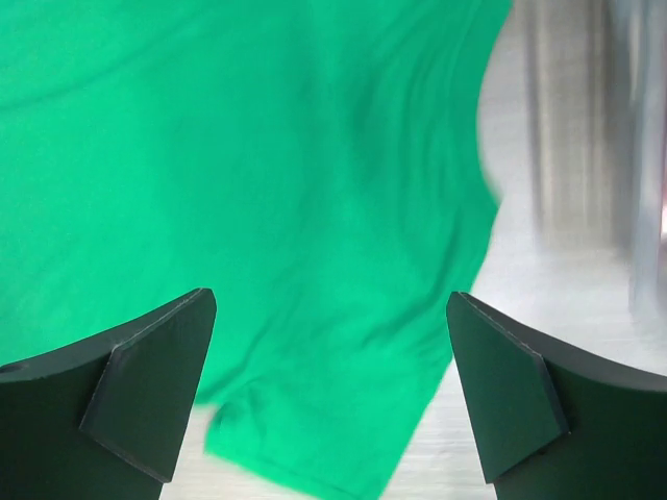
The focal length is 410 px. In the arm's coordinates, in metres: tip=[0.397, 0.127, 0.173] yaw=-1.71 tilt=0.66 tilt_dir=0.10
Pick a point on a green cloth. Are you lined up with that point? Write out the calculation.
Green cloth: at (272, 153)
Going straight down, the gripper lands at: (370, 224)
Offset right in the picture: about -0.072 m
Offset up in the picture: about 0.050 m
Picture right, in the arm's axes = (cos(yaw), sin(yaw)) = (cos(-1.71), sin(-1.71)) = (-0.139, -0.990)
Picture up, in the arm's axes = (-sin(yaw), cos(yaw)) = (0.990, -0.139)
Move = offset right * picture right + offset up * picture up = -0.072 * (-0.139, -0.990) + 0.050 * (0.990, -0.139) = (0.060, 0.064) m
New position = tip + move = (0.397, 0.127) + (0.060, 0.064) = (0.457, 0.191) m
Distance to move = sqrt(0.060^2 + 0.064^2) = 0.088 m
Lined up (within 0.02 m)? 0.088 >= 0.02, so no
